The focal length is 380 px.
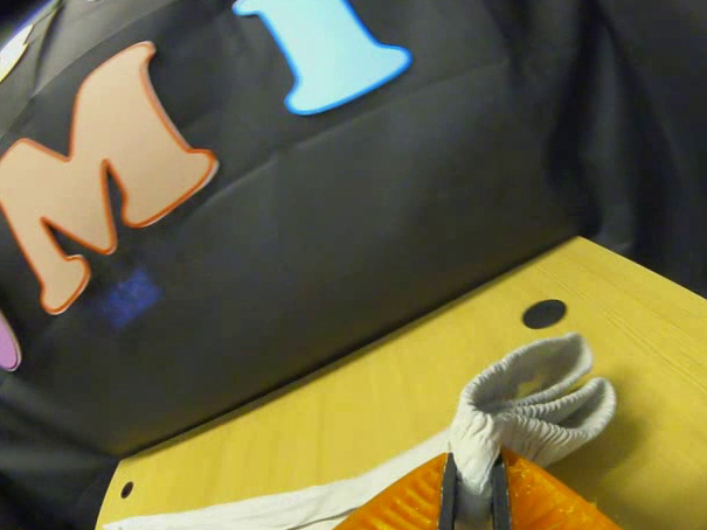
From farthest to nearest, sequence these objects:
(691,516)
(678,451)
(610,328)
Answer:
(610,328) > (678,451) > (691,516)

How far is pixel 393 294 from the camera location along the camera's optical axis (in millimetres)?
551

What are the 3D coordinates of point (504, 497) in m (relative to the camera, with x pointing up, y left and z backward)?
(-0.077, -0.039, -0.082)

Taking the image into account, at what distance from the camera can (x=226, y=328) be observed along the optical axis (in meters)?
0.564

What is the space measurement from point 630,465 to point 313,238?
0.471 meters

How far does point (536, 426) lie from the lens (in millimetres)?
128

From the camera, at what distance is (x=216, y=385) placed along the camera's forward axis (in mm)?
592

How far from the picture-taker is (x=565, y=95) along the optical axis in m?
0.439

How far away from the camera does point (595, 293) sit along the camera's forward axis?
34.9 cm

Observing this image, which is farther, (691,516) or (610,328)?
(610,328)

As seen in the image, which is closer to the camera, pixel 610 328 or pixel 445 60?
pixel 610 328

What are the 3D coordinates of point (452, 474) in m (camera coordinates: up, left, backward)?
(-0.080, -0.029, -0.104)

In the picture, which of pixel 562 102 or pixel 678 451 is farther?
pixel 562 102

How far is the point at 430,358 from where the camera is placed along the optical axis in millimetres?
410

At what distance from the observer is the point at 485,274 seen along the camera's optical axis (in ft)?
1.791

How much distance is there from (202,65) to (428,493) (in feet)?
1.971

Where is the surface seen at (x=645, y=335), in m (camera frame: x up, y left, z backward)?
(-0.068, -0.254, -0.251)

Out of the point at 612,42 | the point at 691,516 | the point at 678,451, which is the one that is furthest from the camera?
the point at 612,42

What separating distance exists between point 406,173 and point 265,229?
21.1 cm

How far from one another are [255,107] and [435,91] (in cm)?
24.3

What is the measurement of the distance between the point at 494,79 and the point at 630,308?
0.389 m

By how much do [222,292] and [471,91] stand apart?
477 millimetres

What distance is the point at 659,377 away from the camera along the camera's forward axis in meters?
0.202
